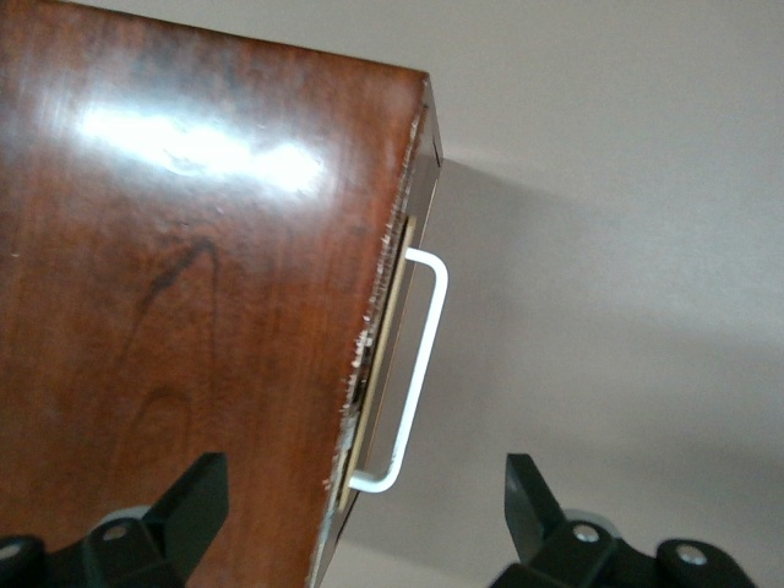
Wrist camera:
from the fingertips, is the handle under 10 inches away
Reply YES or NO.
YES.
